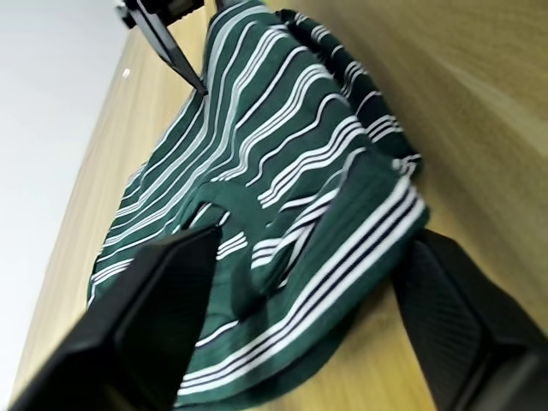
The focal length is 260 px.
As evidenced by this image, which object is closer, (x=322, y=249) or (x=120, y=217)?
(x=322, y=249)

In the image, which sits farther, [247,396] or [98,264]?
[98,264]

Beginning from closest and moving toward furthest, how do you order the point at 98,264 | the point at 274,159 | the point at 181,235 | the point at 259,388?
the point at 181,235 < the point at 259,388 < the point at 274,159 < the point at 98,264

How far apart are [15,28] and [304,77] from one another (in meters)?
0.860

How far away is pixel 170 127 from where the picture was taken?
0.271 metres

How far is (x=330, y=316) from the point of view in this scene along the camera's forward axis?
0.274 ft

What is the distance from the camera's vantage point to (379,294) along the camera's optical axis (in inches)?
3.73

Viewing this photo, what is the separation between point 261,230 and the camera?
133 mm

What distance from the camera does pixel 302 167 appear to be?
0.396ft

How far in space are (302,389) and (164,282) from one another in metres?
0.074

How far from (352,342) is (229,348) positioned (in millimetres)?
52

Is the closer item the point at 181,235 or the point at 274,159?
the point at 181,235

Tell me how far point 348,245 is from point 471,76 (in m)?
0.087

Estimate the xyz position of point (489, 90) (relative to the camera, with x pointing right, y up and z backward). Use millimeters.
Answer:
(78, 49, -96)

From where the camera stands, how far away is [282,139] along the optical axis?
139 mm

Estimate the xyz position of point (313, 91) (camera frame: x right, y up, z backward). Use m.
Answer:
(0.017, 0.063, -0.125)

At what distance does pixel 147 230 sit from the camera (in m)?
0.231

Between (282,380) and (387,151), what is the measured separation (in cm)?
10.4

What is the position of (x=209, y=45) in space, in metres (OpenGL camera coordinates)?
(-0.052, 0.131, -0.193)

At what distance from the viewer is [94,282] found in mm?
245

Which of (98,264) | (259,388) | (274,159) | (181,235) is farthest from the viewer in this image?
(98,264)

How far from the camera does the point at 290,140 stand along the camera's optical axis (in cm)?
13.5

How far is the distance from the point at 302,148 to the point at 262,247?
0.054 m
